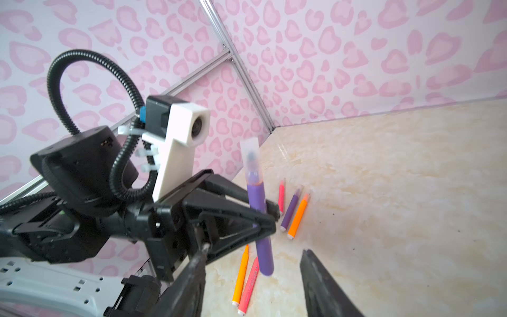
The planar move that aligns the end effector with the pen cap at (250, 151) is 0.1 cm right and 2.9 cm up.
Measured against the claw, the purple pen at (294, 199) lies right.
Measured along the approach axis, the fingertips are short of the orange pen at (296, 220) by 25.0 cm.
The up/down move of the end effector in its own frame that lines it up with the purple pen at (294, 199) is 21.4 cm down.
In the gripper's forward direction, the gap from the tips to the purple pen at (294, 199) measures 31.1 cm.
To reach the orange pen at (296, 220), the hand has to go right.
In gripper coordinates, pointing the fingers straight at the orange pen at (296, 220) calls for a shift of 10.9 cm right and 22.3 cm down.
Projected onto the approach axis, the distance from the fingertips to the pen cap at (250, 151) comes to 6.8 cm.
